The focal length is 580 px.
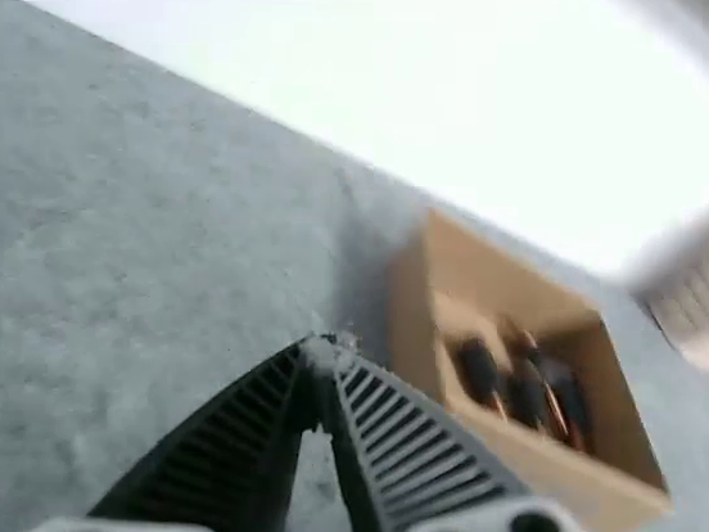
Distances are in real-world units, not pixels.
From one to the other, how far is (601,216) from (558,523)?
549 millimetres

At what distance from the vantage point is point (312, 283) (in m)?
0.351

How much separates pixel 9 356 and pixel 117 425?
0.159ft

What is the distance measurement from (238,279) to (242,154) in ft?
0.402

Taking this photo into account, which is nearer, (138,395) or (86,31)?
(138,395)

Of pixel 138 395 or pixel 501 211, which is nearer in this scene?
pixel 138 395

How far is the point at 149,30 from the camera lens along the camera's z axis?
0.408 meters

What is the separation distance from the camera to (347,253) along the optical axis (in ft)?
1.289

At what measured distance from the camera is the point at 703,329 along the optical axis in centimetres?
58.9

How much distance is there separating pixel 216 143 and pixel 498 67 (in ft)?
0.749

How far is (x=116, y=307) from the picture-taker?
0.861ft

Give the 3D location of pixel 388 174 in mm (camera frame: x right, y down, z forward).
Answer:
(30, -81, 509)

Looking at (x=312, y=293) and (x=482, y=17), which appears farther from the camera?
(x=482, y=17)

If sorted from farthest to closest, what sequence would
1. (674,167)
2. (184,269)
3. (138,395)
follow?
(674,167) > (184,269) > (138,395)

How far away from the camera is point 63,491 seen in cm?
19.9

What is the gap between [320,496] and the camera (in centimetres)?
25.3

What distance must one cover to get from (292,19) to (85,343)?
0.279 m

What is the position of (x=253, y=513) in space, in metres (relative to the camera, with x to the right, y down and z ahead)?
(-0.015, 0.036, 0.085)

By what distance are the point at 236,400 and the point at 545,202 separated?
496 millimetres

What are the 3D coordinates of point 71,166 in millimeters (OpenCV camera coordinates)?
(-150, -53, 308)

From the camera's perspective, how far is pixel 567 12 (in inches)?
17.13

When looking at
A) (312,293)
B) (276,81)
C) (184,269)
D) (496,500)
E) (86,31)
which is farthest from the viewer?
(276,81)

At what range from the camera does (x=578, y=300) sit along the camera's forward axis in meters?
0.416
